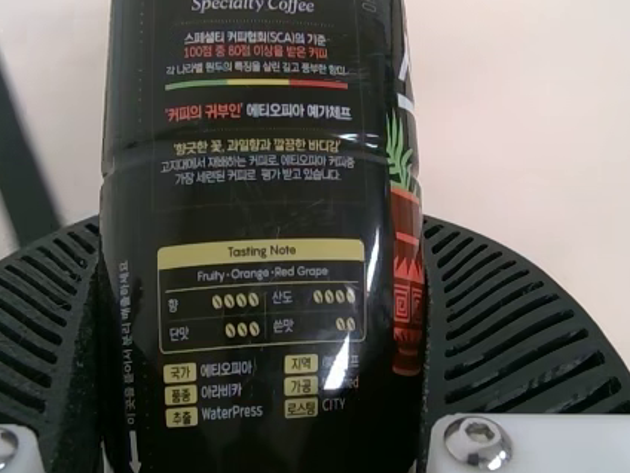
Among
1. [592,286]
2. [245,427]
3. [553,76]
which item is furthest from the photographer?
[553,76]

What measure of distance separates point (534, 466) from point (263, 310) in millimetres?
42

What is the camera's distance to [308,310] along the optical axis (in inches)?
3.43

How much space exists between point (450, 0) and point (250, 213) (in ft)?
0.768

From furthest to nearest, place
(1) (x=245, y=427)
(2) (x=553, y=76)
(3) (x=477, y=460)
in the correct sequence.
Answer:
(2) (x=553, y=76)
(1) (x=245, y=427)
(3) (x=477, y=460)

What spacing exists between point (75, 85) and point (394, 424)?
218 mm

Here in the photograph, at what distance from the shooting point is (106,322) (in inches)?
3.66

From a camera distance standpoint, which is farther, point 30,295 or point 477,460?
point 30,295

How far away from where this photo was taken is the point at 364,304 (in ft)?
0.295

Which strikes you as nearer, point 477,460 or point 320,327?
point 477,460

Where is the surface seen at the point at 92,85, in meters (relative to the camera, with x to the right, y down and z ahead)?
(-0.096, -0.065, 0.250)

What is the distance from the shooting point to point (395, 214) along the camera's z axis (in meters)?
0.095

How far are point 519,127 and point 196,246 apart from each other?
0.648ft

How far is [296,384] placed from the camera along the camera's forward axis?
3.38 inches

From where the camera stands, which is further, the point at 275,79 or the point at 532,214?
the point at 532,214

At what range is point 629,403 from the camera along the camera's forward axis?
7.5cm

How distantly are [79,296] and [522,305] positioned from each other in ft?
0.229

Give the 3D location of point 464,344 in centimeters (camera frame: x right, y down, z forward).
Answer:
(2.2, 1.6, 8.6)

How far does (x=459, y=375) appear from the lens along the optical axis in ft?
0.271

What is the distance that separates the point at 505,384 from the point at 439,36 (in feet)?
0.734

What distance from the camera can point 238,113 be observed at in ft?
0.294

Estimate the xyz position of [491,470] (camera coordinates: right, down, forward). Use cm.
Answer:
(1.8, 2.5, 6.1)

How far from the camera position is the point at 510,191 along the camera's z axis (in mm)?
234
